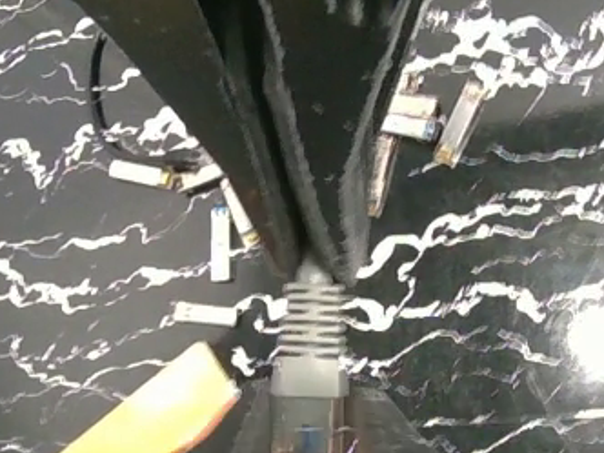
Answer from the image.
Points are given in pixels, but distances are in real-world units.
distance from the spot at pixel x=477, y=410 to the spot at pixel x=452, y=44? Tell me briefly.
=> Close to 260 mm.
i need the depth for the spot at pixel x=477, y=410
Answer in a sentence.
=> It's roughly 457 mm from the lens.
Tell me: the spot at pixel x=521, y=53 or the spot at pixel x=315, y=31, which is nearer the camera? Answer in a sentence.
=> The spot at pixel x=315, y=31 is nearer.
depth from camera for the spot at pixel x=452, y=44
Tell me briefly.
=> About 524 mm from the camera.
Does the camera see the spot at pixel x=537, y=448 at a greater distance than the spot at pixel x=33, y=171? True or false?
=> False.
